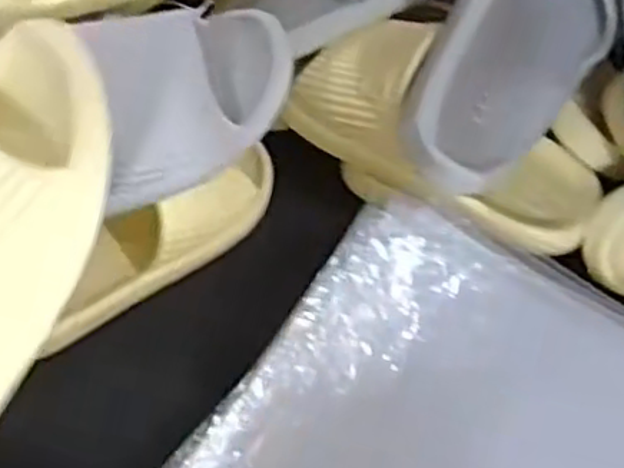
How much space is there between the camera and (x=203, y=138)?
521mm

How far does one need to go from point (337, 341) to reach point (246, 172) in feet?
0.55

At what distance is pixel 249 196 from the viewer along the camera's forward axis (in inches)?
23.82

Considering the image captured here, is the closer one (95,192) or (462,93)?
(95,192)

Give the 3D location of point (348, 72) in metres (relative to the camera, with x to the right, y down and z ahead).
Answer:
(0.025, -0.112, 0.601)

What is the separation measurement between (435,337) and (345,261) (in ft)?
0.23

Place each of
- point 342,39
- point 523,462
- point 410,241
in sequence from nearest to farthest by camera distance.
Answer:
point 523,462 → point 410,241 → point 342,39

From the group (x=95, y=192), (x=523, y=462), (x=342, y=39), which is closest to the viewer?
(x=95, y=192)

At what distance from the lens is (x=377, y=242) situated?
1.712ft

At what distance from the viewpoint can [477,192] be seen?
0.55 meters

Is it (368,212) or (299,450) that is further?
(368,212)

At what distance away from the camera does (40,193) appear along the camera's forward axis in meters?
0.33

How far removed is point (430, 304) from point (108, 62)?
0.24 meters

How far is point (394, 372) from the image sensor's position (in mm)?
498

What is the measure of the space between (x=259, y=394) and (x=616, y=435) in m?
0.20

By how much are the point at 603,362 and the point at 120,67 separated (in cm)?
32.9

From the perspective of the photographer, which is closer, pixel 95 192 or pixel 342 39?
pixel 95 192

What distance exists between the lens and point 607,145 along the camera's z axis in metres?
0.60

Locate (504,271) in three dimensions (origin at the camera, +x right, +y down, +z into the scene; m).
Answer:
(0.116, 0.023, 0.521)

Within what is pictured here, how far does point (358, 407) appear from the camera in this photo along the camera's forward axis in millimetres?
491

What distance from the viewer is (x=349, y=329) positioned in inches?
19.83

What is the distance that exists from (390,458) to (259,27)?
0.922ft

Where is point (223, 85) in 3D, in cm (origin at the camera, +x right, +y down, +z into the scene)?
(-5.7, -9.5, 54.8)
